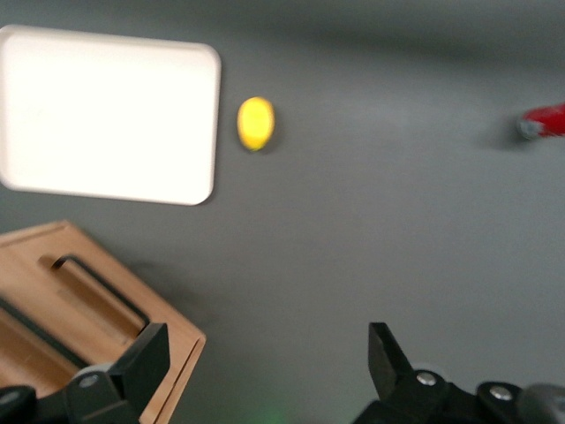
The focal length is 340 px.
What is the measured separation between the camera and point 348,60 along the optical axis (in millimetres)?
575

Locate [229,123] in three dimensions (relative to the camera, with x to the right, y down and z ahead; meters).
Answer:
(-0.099, -0.155, 0.592)

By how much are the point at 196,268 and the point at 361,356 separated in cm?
36.3

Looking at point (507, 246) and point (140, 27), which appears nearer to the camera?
point (140, 27)

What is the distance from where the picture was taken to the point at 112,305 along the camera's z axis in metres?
0.530

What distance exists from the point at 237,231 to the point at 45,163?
0.363 m

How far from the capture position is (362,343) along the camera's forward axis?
0.659 meters

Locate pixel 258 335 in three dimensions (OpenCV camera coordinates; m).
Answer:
(-0.055, 0.238, 0.658)

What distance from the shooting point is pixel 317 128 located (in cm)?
59.3

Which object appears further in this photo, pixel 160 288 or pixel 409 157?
pixel 160 288

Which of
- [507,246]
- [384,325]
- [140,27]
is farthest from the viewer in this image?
[507,246]

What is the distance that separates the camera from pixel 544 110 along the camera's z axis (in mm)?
537

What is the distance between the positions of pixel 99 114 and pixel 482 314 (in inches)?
31.28

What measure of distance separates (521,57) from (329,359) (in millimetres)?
643

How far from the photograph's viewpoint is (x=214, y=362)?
26.31 inches

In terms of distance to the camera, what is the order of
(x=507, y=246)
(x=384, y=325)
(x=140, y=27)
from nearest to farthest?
1. (x=384, y=325)
2. (x=140, y=27)
3. (x=507, y=246)

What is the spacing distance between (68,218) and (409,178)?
24.62 inches

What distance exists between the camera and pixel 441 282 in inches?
25.12

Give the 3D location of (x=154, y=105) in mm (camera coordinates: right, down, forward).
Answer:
(-229, -185, 585)

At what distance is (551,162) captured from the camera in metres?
0.601

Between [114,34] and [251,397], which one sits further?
[251,397]

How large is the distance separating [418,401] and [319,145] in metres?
0.540

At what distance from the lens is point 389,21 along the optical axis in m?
0.565
